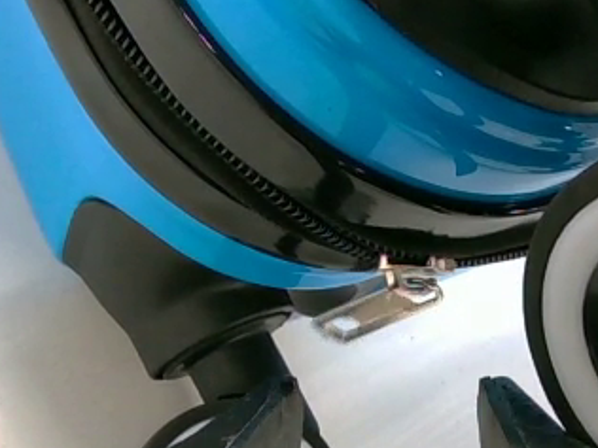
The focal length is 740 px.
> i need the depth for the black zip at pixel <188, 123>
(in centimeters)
Around 12.5 cm.
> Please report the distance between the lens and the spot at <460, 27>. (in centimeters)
Close to 9.8 cm.
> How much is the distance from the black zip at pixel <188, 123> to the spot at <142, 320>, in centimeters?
Roughly 9.1 cm.
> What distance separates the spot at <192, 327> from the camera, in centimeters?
I'd say 19.7 cm.
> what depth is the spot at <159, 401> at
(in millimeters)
Roughly 219 mm from the viewpoint.
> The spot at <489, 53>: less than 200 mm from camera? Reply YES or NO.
YES.
